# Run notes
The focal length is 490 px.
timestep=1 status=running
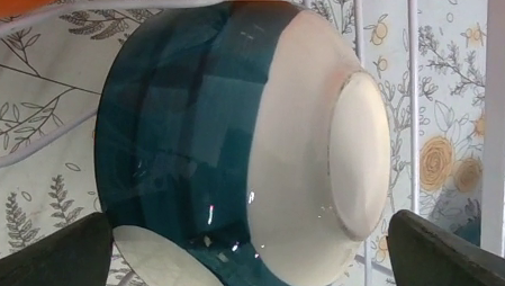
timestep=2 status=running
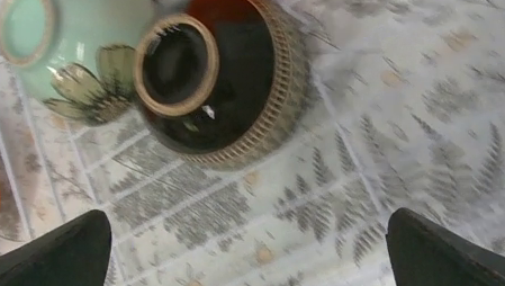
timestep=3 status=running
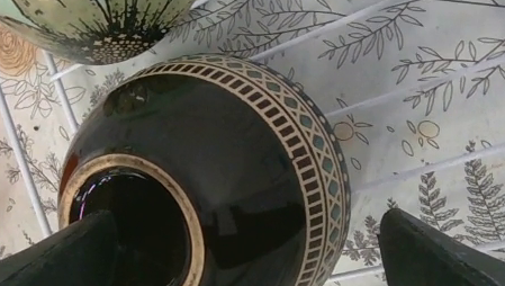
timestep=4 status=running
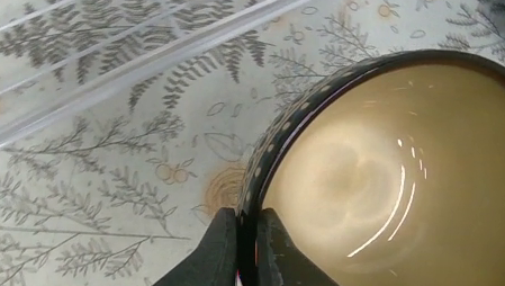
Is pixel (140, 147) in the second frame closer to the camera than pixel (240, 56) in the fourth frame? No
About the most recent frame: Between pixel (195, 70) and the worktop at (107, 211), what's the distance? 3.9 inches
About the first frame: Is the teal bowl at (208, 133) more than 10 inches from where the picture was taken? No
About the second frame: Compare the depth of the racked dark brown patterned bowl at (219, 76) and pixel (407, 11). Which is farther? Pixel (407, 11)
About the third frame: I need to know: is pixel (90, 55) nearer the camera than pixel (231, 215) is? No
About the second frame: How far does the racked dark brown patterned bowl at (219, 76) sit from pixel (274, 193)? 4.1 inches
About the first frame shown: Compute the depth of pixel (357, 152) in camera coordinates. 5.9 inches
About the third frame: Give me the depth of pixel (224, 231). 5.2 inches
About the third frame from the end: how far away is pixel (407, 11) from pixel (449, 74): 1.8 inches
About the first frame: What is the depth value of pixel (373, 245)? 12.9 inches
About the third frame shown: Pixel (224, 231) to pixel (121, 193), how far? 1.3 inches
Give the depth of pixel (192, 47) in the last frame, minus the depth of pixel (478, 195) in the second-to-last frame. 4.4 inches
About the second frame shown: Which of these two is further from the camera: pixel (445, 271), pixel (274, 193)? Pixel (274, 193)
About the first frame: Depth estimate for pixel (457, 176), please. 14.1 inches
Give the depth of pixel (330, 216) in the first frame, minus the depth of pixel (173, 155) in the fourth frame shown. -6.0 inches
